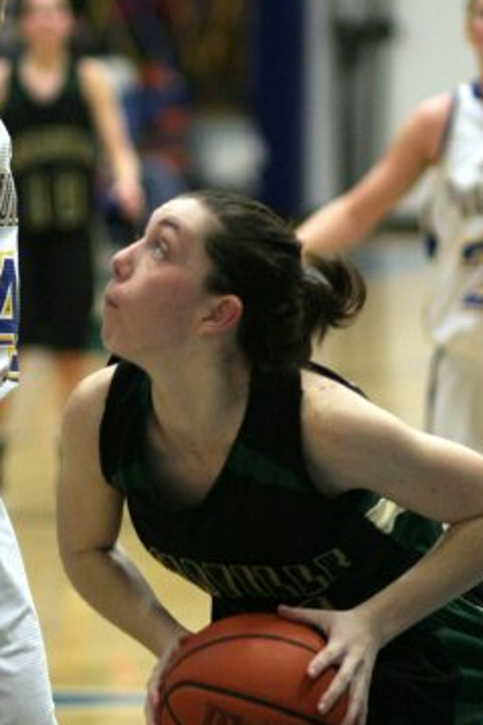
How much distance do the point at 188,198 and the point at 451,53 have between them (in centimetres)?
2467

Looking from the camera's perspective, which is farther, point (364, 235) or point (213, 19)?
point (213, 19)

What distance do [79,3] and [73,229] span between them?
1517cm

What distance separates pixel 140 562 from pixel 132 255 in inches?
317

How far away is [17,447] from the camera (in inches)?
691

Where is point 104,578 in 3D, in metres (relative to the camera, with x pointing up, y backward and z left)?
(-0.31, -5.47, 0.20)

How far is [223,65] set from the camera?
30.9 metres

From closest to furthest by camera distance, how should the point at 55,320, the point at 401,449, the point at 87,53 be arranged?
the point at 401,449 < the point at 55,320 < the point at 87,53

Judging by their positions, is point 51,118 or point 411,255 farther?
point 411,255

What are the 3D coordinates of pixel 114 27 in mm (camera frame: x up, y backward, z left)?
(2631, -30049, 998)

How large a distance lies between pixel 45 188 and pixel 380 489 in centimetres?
980

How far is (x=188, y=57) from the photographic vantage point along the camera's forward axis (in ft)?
101

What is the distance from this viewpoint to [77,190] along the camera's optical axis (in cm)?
1494

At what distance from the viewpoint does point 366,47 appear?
30.3 metres

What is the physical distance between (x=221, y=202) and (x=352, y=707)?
29.6 inches

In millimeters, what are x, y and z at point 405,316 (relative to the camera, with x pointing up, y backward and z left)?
(284, -23472, -1001)

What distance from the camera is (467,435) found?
9.46 metres

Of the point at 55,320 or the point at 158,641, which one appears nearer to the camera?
the point at 158,641

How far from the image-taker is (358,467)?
201 inches

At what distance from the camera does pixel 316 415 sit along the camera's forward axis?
16.9 feet

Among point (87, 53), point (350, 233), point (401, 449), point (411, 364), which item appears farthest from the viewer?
point (87, 53)

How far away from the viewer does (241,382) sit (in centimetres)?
528

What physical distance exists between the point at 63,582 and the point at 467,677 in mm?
7463
